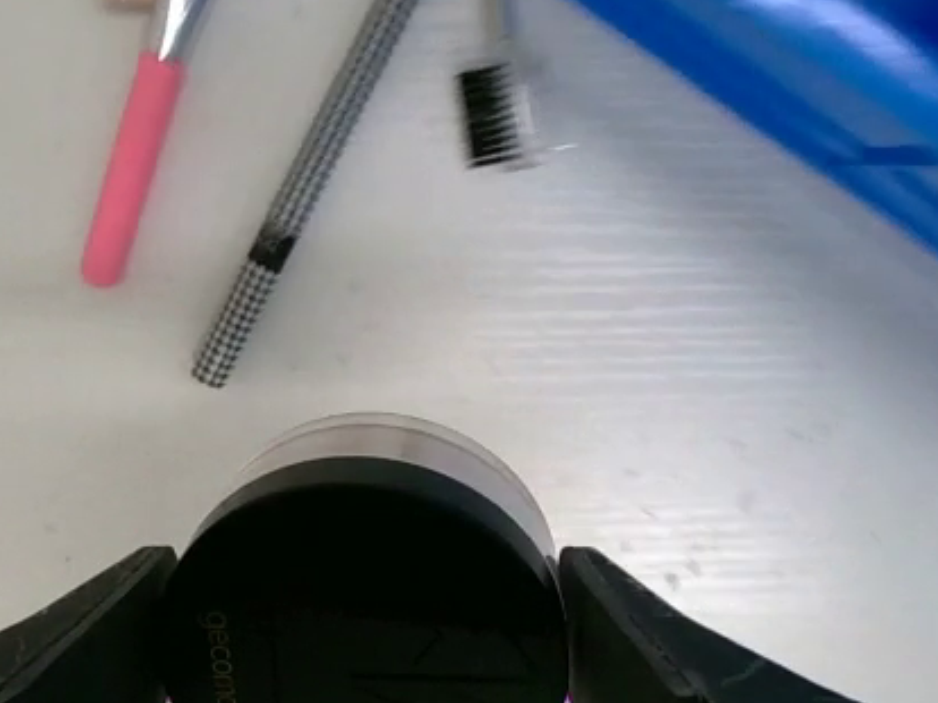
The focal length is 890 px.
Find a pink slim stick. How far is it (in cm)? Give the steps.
Position in the image: (157, 82)
Edges: (96, 284), (164, 60)
Size in the image = sqrt((164 - 96)**2 + (284 - 60)**2) = 234 px
Actual size ~ 5.7 cm
Depth = focal length * actual size / size in the image = 890 * 5.7 / 234 = 21.7 cm
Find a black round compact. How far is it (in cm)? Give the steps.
Position in the image: (363, 649)
Edges: (171, 620), (563, 620)
Size in the image = 563 - 171 = 392 px
Actual size ~ 5.6 cm
Depth = focal length * actual size / size in the image = 890 * 5.6 / 392 = 12.7 cm
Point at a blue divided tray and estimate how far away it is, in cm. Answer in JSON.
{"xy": [841, 57], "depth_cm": 13.9}
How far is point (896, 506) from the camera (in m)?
0.241
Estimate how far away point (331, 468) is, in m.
0.124
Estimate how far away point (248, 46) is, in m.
0.214
